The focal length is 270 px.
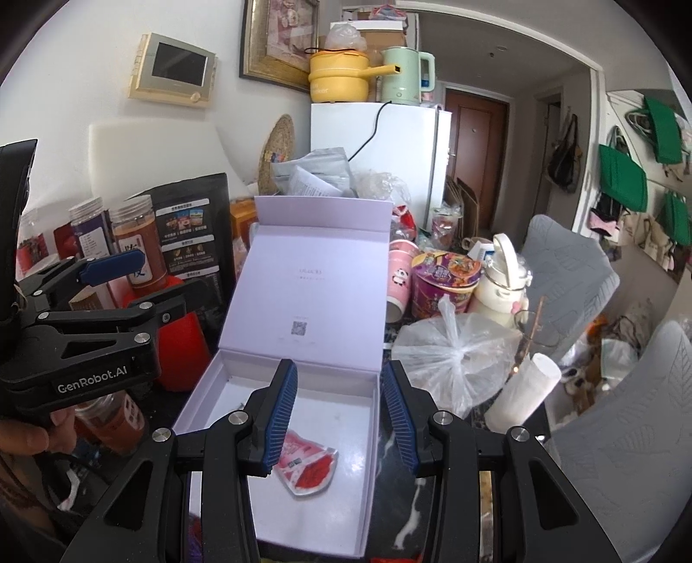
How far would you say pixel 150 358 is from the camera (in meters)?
0.09

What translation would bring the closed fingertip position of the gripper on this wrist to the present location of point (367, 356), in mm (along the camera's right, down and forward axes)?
(33, 40, 199)

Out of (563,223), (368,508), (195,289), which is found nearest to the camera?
(195,289)

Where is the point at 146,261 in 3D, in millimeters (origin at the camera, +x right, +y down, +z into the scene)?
(-229, -41, 254)

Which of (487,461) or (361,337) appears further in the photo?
(361,337)

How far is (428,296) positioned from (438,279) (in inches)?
1.36

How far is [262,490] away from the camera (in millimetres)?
230

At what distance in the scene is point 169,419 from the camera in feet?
0.95

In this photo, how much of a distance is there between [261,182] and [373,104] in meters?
0.53

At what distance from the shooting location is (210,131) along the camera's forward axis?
0.51 meters

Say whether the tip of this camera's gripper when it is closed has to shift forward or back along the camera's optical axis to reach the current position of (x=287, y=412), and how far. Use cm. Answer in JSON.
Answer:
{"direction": "back", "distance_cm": 2.7}

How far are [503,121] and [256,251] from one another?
389.5 cm

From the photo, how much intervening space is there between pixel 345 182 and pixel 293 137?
0.986 feet

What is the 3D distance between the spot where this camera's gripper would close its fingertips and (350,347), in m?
0.21

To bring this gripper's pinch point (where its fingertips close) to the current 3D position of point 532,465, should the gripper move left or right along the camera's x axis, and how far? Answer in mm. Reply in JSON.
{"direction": "right", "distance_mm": 59}

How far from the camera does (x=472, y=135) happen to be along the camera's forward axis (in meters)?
2.84

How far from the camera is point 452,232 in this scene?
707 mm

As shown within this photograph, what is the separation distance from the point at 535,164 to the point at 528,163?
13.0cm

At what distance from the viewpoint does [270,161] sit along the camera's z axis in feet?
1.85

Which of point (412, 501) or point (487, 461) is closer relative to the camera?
point (487, 461)

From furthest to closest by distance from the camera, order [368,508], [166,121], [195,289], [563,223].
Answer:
[563,223] → [166,121] → [368,508] → [195,289]

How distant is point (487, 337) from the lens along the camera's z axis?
11.16 inches

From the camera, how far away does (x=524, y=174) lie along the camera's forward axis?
7.632 ft

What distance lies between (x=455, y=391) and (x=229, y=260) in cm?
35.7

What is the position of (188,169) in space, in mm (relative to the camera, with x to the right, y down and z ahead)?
(-338, -281, 477)

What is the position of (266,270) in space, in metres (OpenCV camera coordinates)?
(-0.112, -0.038, 0.394)

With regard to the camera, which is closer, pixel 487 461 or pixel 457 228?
pixel 487 461
